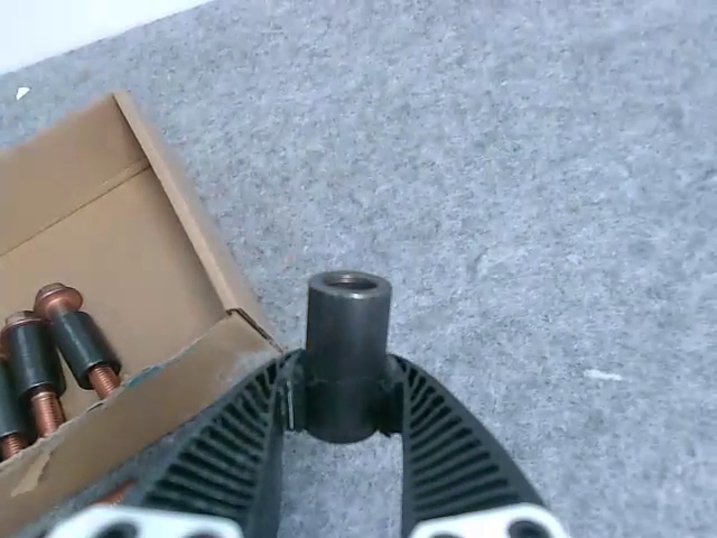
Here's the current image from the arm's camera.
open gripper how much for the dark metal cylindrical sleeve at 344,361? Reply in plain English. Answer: Maybe 0.018m.
